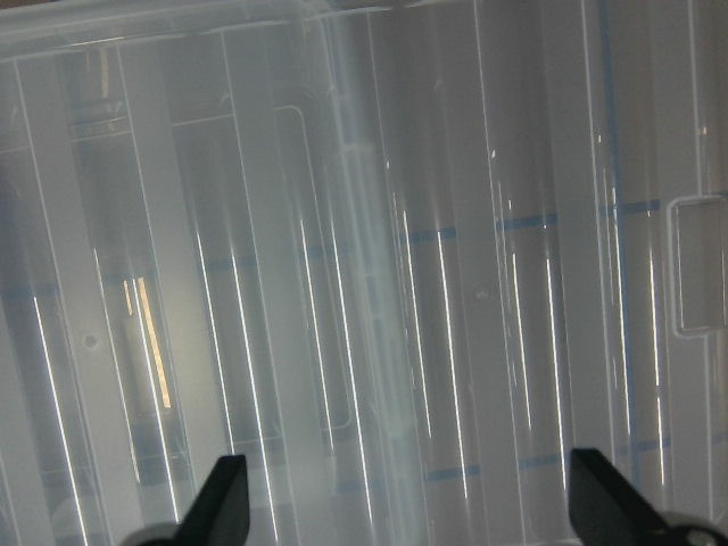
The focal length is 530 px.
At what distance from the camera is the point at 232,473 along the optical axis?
133 mm

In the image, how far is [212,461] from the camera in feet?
1.010

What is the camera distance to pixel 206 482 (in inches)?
4.97

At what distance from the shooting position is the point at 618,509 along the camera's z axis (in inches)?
4.57

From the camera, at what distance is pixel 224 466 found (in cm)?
13.5
